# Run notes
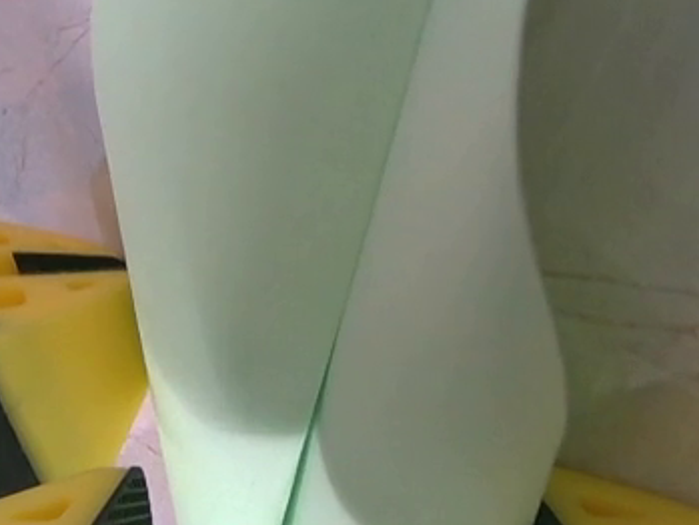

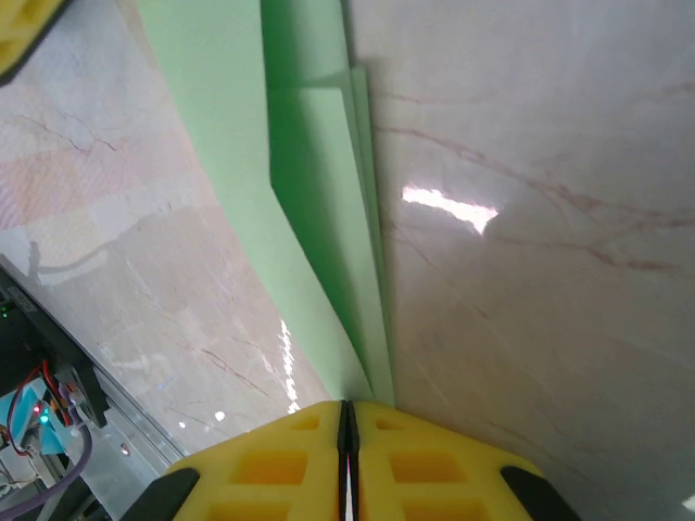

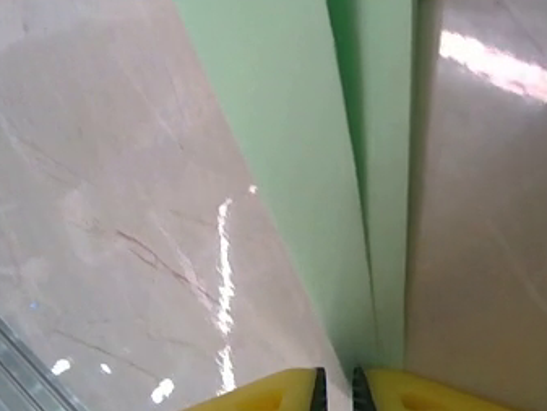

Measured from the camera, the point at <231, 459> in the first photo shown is 106 mm away.
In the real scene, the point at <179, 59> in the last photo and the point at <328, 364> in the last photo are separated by 51 mm, point to point.
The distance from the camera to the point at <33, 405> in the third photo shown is 262 mm.
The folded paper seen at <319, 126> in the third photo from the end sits 80 mm from the camera.
